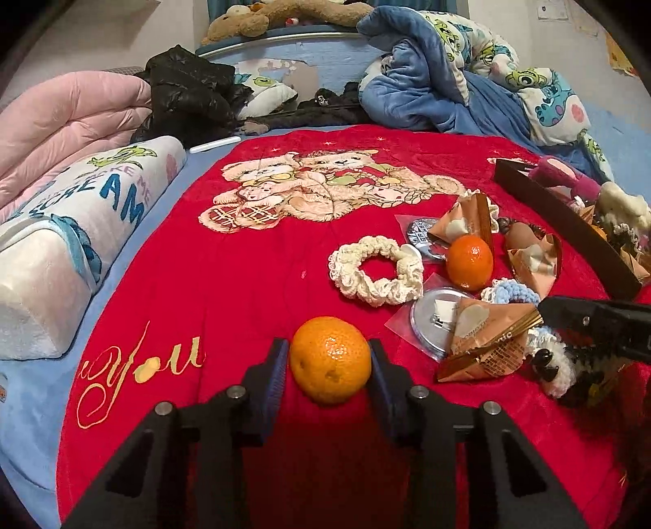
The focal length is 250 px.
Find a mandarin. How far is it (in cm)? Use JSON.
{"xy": [328, 351], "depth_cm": 9.5}
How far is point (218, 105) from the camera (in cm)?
58.5
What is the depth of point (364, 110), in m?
0.729
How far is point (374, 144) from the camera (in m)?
0.487
